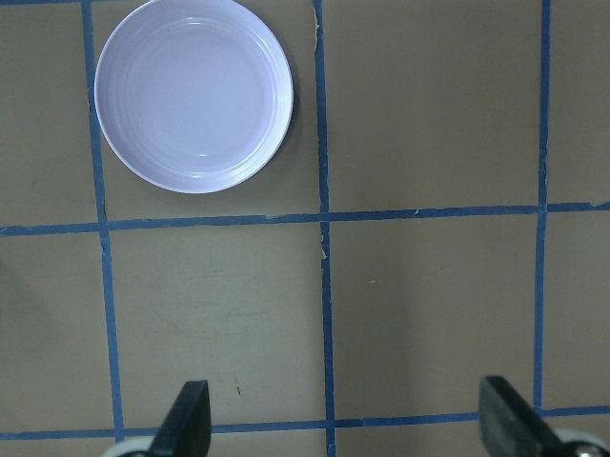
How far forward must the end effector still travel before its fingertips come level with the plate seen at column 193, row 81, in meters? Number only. 0.330
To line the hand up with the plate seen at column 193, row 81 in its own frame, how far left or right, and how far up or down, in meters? left: 0.136, then up: 0.180
